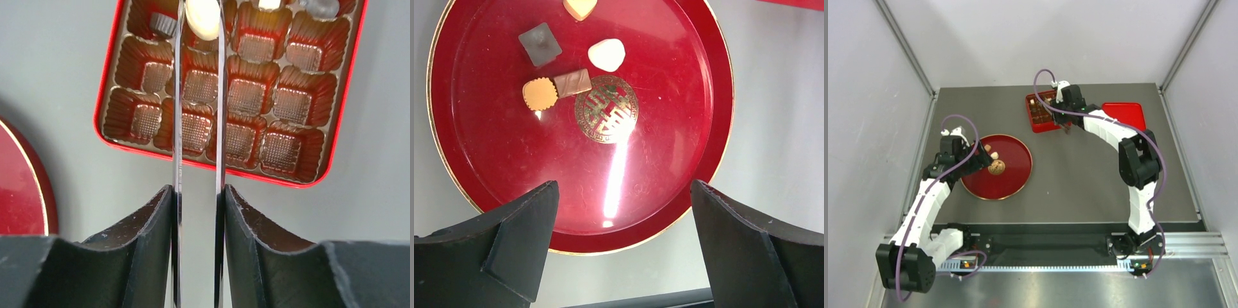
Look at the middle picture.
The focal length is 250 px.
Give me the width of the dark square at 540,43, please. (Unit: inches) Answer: About 1.1in across.
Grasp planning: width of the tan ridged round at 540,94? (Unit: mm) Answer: 28mm or so.
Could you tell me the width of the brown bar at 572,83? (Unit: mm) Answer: I'd say 19mm.
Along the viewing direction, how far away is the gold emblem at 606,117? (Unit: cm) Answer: I'd estimate 26.3cm.
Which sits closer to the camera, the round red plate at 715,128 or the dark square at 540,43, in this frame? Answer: The dark square is in front.
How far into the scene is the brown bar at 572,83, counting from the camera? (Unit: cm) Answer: Around 22.9cm.
